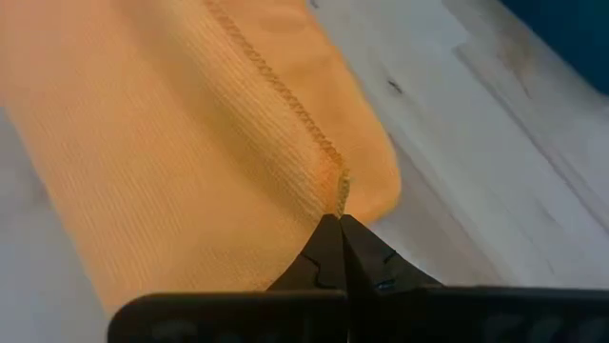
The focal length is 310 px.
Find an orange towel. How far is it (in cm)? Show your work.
Pixel: (200, 128)
Opposite edges: (47, 186), (330, 45)
Apparent span = sqrt((330 - 47)^2 + (186 - 45)^2) = 316 px
Actual span: about 16.6 cm
Distance from the camera = focal length * actual span / apparent span = 310 * 16.6 / 316 = 16.3 cm
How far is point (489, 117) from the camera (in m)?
0.194
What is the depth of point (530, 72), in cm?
20.8
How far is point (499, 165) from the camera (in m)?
0.186
